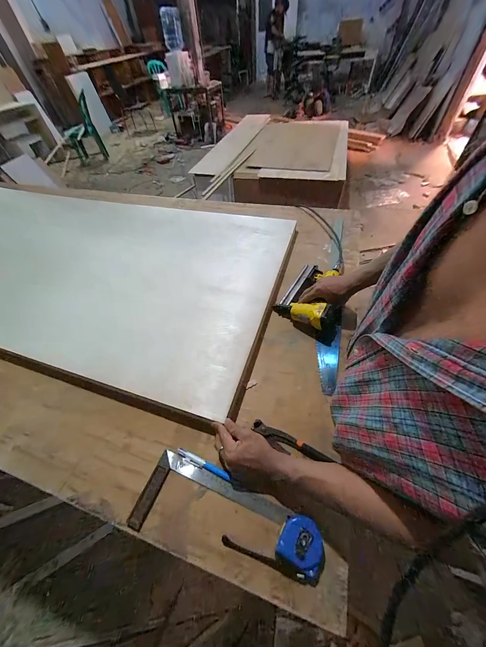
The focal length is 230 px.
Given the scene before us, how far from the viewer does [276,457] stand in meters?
0.416

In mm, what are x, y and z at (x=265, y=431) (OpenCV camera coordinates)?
(49, 231, 497)

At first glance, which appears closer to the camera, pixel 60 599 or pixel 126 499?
pixel 126 499

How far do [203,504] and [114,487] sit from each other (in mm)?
180

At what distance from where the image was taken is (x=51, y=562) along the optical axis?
0.989 m

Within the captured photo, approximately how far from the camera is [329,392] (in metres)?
0.547

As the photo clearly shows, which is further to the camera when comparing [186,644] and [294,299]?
[186,644]

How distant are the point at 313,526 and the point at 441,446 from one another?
0.304m

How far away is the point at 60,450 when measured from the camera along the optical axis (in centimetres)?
50.6

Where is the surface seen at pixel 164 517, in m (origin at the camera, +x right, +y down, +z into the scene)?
(-0.144, 0.355, 0.426)

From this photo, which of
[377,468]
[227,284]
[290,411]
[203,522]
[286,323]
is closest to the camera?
[377,468]

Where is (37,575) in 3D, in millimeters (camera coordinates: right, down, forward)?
(-846, 1040, 964)

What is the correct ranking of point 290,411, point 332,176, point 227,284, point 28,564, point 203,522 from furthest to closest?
point 332,176
point 28,564
point 227,284
point 290,411
point 203,522

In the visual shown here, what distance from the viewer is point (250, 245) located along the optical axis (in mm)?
873

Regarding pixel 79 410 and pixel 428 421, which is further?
pixel 79 410

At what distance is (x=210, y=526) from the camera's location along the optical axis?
1.369 feet

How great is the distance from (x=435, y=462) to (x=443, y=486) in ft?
0.060

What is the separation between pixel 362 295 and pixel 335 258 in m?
0.212

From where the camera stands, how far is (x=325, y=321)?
639 millimetres

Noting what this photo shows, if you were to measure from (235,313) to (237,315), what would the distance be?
11 mm

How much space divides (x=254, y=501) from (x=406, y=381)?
0.361 m

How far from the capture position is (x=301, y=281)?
2.440 feet

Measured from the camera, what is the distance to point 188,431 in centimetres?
52.3
